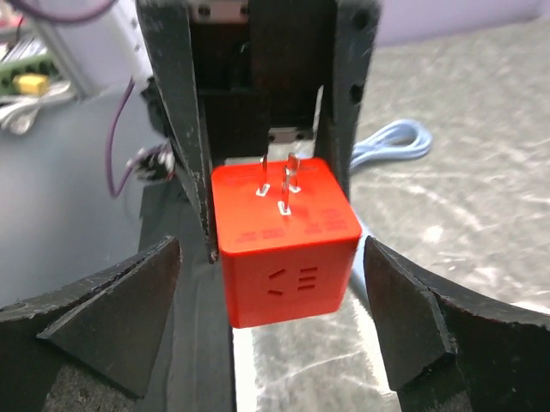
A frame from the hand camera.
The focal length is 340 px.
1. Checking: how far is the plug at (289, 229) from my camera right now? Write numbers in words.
Fourteen centimetres
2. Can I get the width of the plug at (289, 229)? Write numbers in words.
Six centimetres
